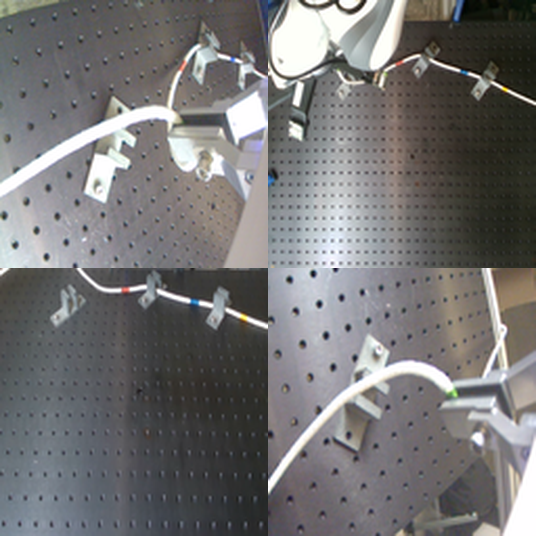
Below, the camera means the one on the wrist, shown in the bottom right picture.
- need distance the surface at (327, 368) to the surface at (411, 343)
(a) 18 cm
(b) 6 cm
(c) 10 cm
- c
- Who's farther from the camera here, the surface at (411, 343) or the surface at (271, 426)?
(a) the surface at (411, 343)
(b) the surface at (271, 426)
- a
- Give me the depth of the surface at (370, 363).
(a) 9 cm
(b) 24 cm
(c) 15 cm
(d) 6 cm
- b
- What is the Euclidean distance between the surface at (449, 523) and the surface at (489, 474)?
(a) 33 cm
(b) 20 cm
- a
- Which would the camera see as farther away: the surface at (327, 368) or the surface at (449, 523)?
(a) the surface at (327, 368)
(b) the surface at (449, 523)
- b
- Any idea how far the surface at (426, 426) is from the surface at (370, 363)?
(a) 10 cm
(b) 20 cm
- a
